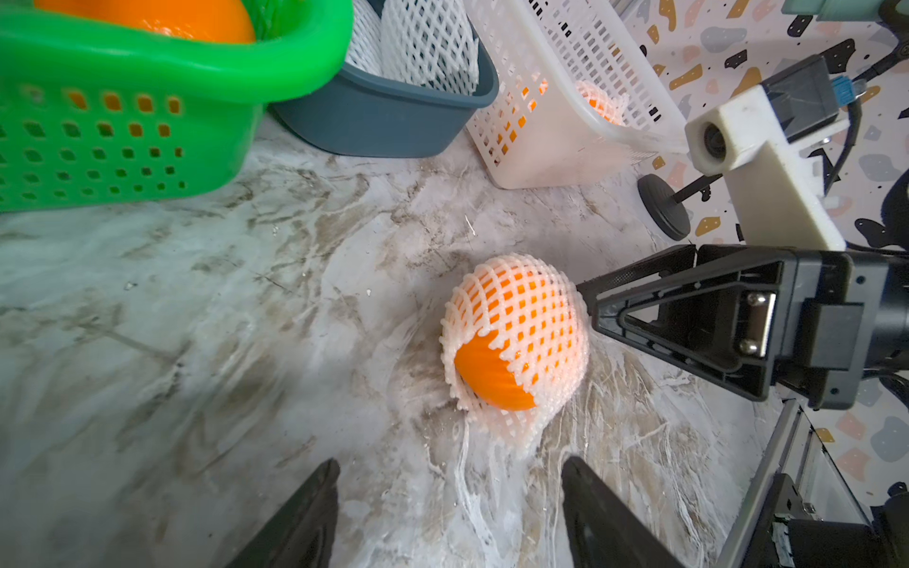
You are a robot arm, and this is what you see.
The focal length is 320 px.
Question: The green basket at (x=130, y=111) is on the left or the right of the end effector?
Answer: left

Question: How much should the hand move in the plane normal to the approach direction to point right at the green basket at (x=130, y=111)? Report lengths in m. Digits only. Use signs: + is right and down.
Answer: [-0.095, -0.091]

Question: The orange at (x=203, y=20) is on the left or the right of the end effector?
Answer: left

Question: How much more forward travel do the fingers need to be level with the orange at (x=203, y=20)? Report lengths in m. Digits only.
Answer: 0.079

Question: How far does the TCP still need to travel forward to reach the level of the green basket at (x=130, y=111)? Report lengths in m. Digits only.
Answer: 0.046

